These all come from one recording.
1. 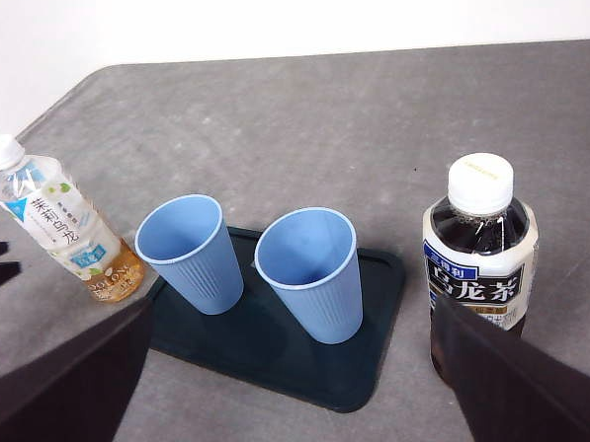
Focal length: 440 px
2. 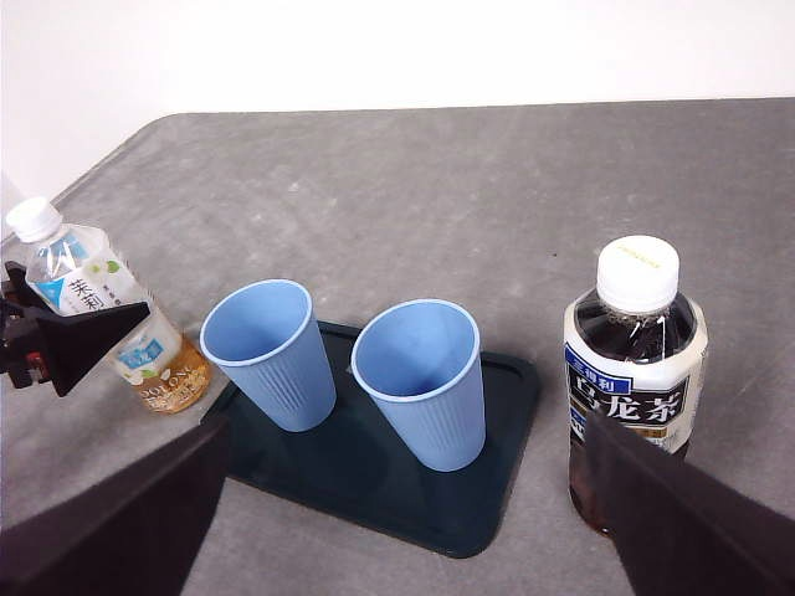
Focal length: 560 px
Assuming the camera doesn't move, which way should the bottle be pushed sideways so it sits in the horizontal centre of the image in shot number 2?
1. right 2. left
1.
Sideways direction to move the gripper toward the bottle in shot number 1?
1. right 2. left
2.
